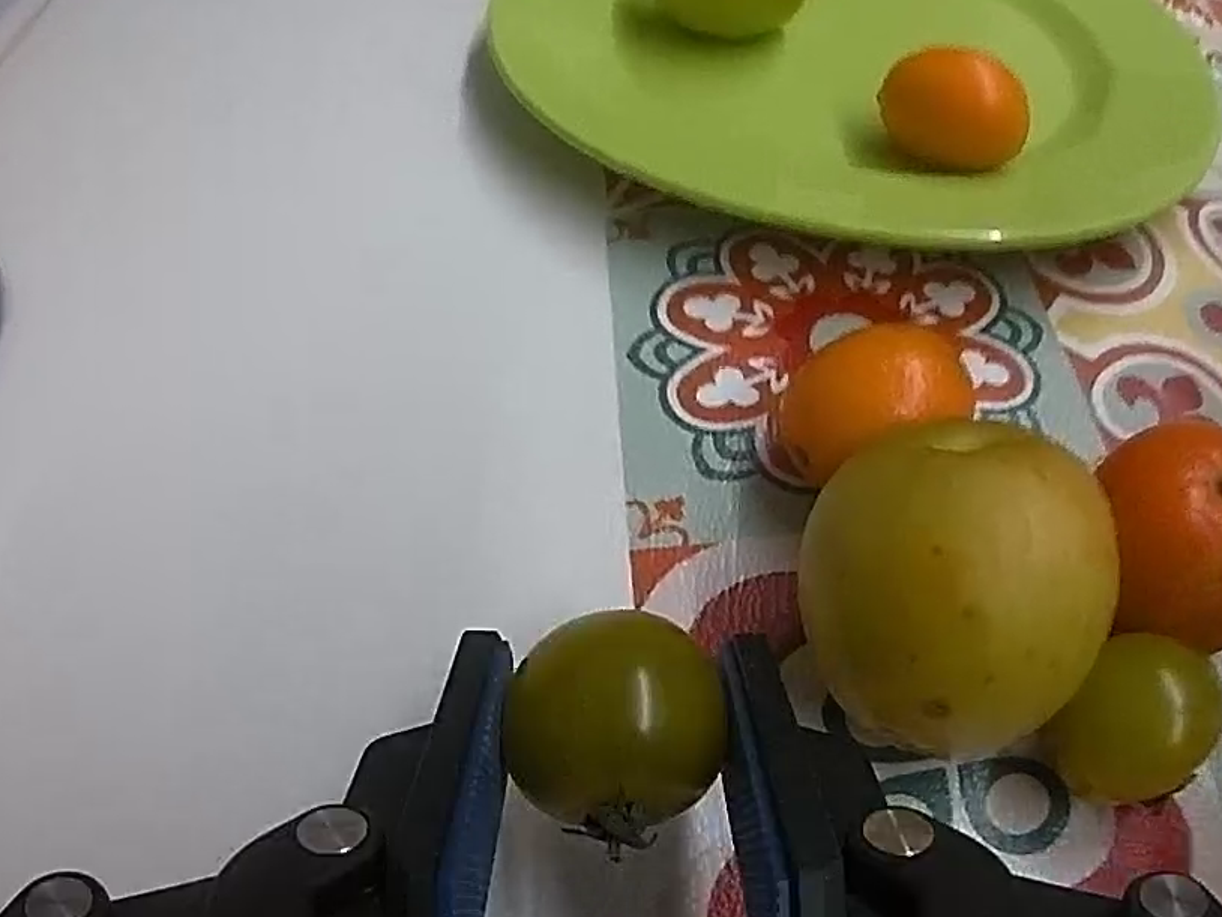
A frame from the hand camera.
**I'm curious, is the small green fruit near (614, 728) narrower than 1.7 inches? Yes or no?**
Yes

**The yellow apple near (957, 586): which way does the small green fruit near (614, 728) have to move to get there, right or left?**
right

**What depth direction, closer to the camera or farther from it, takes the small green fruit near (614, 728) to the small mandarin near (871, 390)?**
farther

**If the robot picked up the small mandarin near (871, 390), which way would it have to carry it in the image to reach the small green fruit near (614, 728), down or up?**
down

